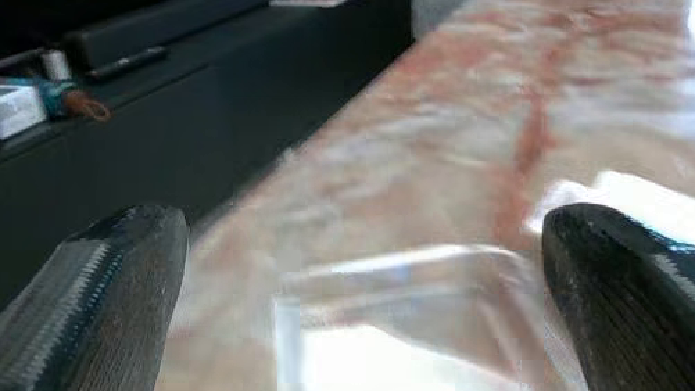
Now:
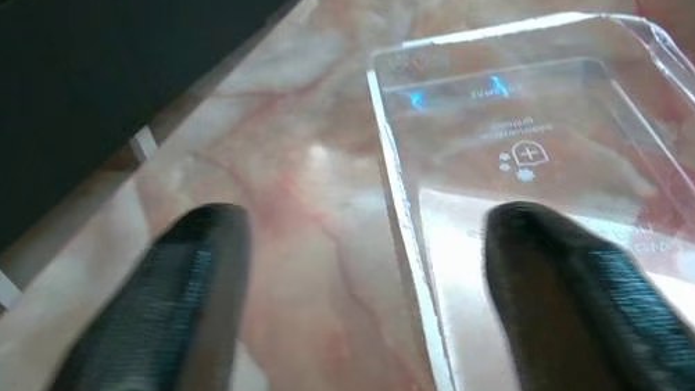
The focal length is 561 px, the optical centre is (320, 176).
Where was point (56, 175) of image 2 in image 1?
hidden
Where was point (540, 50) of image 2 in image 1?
[399, 307]
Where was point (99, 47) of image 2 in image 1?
[65, 217]
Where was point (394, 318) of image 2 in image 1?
out of view
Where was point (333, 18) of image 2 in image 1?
[231, 256]
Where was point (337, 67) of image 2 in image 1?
[220, 311]
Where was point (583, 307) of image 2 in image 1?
on the gripper
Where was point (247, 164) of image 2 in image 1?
out of view
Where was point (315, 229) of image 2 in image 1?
out of view
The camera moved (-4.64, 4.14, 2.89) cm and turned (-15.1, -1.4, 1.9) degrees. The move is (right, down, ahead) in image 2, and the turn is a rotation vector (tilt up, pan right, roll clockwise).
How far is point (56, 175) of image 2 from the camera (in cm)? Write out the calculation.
In image 1: hidden, so can't triangulate
Depth ≈ 88.0 cm
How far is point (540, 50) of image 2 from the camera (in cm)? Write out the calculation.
In image 1: (399, 307)
Lens distortion: small
With the camera's turn undone = (399, 307) rotated by (15.1, 1.4, -1.9) degrees = (413, 154)
Disparity in x = 413 - 540 = -127 px
Pixels from centre = 413 - 320 = 93 px
Depth = (focal length * move right - pixels from centre * move ahead) / disparity = (561 * (-4.64) - 93 * 2.89) / (-127) = (-2603.04 - 268.77) / (-127) = -2871.81 / (-127) = 22.6 cm
